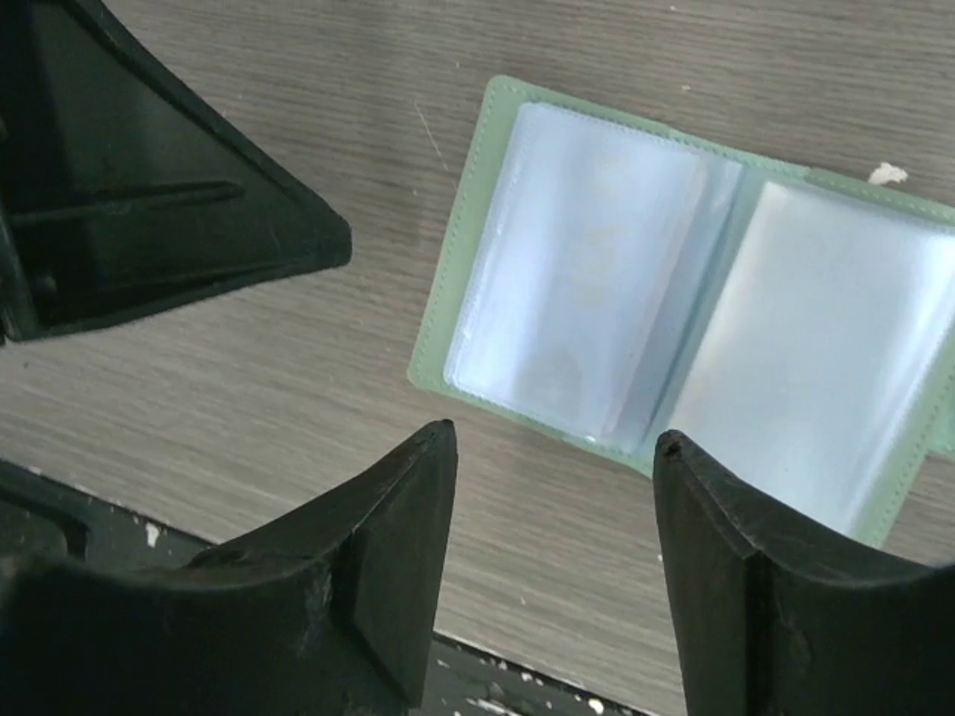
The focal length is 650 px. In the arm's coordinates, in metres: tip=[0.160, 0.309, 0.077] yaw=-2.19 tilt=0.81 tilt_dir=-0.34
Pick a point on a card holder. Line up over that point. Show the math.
Card holder: pixel (718, 313)
Spot straight below the gripper: (601, 407)
Error right in the picture ≈ 0.034 m
Error up in the picture ≈ 0.029 m
Picture right, in the arm's axes = (cos(yaw), sin(yaw)) = (cos(-2.19), sin(-2.19)) = (-0.580, -0.814)
Picture up, in the arm's axes = (-sin(yaw), cos(yaw)) = (0.814, -0.580)
Move = error right × picture right + error up × picture up = 0.034 × (-0.580, -0.814) + 0.029 × (0.814, -0.580) = (0.004, -0.044) m
Target = tip + move = (0.160, 0.309) + (0.004, -0.044) = (0.164, 0.265) m
Distance to move = √(0.004² + (-0.044)²) = 0.044 m
Lined up before moving (within 0.02 m)? 0.044 ≥ 0.02, so no
